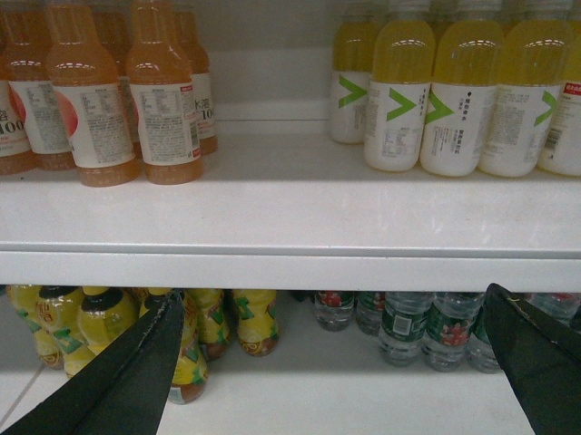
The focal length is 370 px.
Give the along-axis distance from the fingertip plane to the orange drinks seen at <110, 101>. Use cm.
approx. 31.1 centimeters
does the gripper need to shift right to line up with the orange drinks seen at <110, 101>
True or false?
false
